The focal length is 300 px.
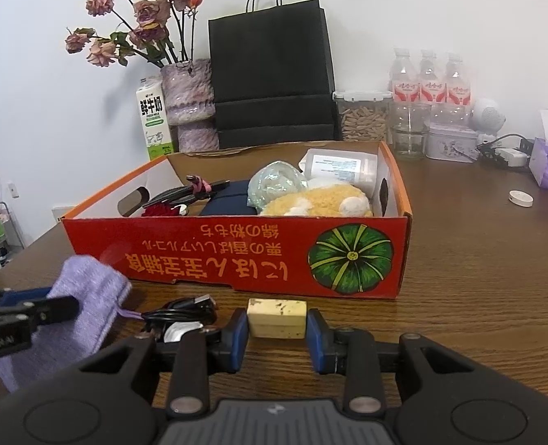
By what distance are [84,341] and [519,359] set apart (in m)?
0.31

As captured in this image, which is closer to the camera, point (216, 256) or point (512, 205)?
point (216, 256)

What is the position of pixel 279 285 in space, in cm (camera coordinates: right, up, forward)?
(0.5, -4.9, 23.3)

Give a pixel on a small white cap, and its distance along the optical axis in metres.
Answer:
[521,198], 0.329 metres

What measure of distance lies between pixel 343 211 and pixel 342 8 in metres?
0.58

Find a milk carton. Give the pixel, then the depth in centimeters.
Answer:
(156,120), 70.6 centimeters

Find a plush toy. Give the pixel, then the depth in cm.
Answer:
(317, 200), 25.6 cm

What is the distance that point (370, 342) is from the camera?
8.6 centimetres

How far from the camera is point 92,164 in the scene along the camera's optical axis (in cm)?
95.9

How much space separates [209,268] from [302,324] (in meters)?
0.12

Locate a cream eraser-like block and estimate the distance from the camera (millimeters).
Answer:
[277,318], 140 millimeters

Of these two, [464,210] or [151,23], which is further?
[151,23]

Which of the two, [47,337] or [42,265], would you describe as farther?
[42,265]

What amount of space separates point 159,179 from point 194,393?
1.368ft

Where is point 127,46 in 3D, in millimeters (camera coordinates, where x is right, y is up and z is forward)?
(-357, 436, 592)

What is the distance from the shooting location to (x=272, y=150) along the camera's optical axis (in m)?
0.42

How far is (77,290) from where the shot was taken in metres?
0.20

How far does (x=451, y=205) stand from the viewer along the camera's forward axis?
35.0cm

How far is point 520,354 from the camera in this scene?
14.2 centimetres

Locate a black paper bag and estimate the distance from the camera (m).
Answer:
(272,71), 0.570 m

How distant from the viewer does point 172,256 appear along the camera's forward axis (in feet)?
0.81

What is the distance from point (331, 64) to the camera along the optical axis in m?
0.61

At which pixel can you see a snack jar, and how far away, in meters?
(362, 116), 0.564 meters
